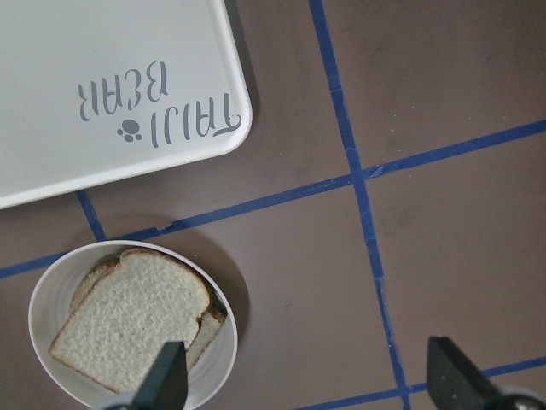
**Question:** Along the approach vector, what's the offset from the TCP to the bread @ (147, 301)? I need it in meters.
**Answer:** ~0.192 meters

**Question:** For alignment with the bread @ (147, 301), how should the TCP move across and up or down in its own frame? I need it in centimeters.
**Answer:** left 12.7 centimeters, down 4.6 centimeters

